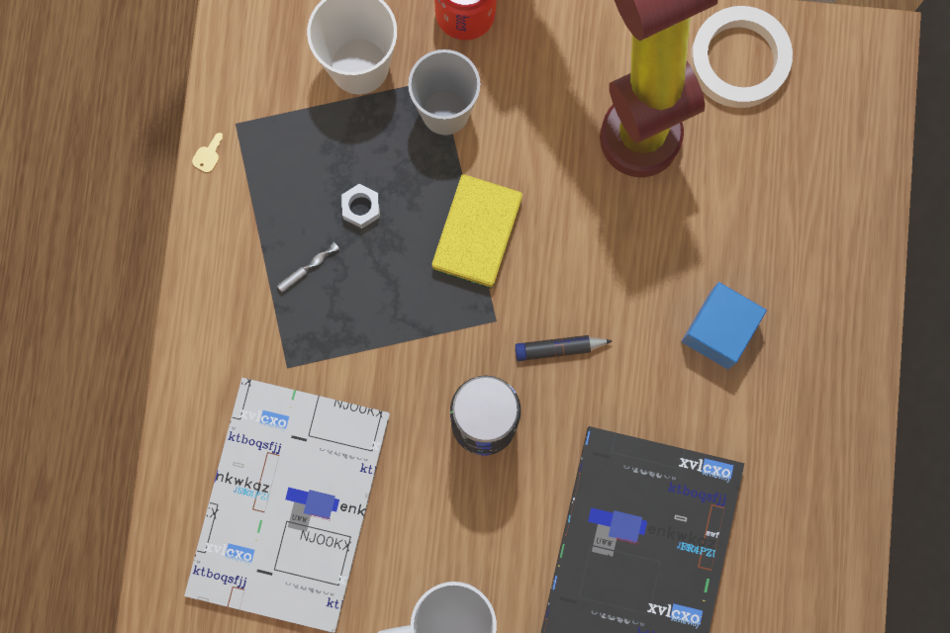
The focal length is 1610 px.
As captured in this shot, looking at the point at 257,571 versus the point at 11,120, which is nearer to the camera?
the point at 257,571

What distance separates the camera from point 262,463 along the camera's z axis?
1.67 m

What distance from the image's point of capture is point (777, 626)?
65.41 inches

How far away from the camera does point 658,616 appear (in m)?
1.64

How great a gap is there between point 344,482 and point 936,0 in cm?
80.6

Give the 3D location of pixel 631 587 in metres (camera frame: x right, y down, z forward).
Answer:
(0.161, 0.277, 1.645)

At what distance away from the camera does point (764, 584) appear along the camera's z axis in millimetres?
1668

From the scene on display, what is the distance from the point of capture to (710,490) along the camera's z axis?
1661mm

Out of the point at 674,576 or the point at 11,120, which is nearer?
the point at 674,576

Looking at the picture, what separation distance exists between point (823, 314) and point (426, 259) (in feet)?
1.41

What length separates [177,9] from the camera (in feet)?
8.12

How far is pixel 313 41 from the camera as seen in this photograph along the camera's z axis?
65.05 inches

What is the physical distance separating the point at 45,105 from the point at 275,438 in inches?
39.47

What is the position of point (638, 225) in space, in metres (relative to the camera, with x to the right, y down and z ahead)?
(0.176, -0.098, 1.727)

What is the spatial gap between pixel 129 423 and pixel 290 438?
0.77 metres

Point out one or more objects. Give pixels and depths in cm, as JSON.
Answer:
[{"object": "jar", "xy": [485, 414], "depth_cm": 154.2}, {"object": "cup", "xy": [444, 90], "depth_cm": 174.4}]

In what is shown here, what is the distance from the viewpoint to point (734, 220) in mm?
1728
